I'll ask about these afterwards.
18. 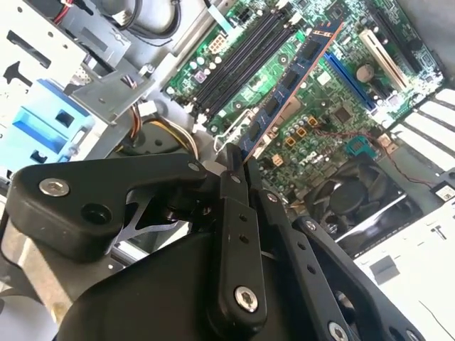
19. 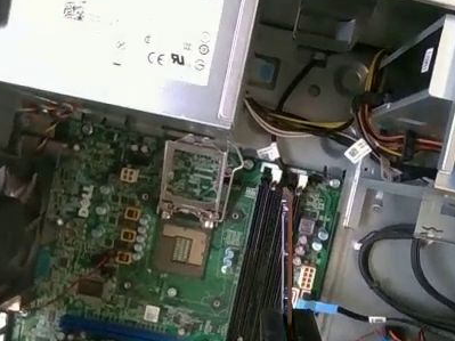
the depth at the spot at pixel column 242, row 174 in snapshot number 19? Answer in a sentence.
Measured from the camera, the spot at pixel column 242, row 174 in snapshot number 19 is 36.5 cm away.
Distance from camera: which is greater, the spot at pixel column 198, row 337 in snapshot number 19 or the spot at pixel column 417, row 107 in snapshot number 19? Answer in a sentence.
Seen from the camera, of the spot at pixel column 198, row 337 in snapshot number 19 and the spot at pixel column 417, row 107 in snapshot number 19 the further one is the spot at pixel column 198, row 337 in snapshot number 19.
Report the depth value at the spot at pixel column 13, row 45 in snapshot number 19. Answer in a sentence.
Relative to the camera, the spot at pixel column 13, row 45 in snapshot number 19 sits at a depth of 22.6 cm.
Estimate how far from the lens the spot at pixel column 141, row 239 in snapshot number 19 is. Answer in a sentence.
The scene depth at the spot at pixel column 141, row 239 in snapshot number 19 is 36.1 cm.
